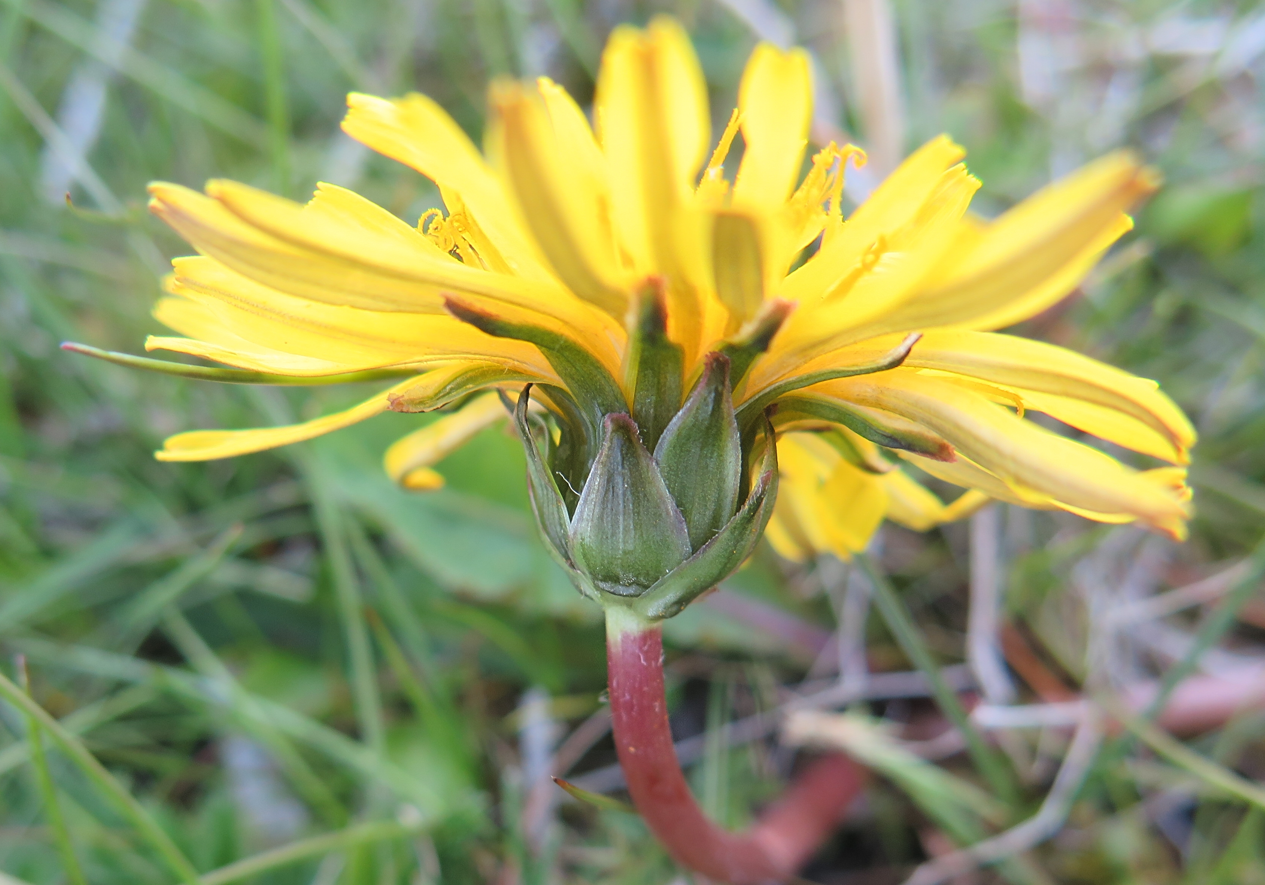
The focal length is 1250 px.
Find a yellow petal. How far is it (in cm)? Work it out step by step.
Pixel: (363, 262)
Edges: (151, 205), (621, 334)
Size in the image = sqrt((621 - 151)^2 + (334 - 205)^2) = 487 px
Actual size ≈ 1.7 cm
Distance = focal length * actual size / size in the image = 1250 * 1.7 / 487 = 4.4 cm
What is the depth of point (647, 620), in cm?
4.8
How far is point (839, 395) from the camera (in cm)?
4.8
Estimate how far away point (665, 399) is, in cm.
4.6
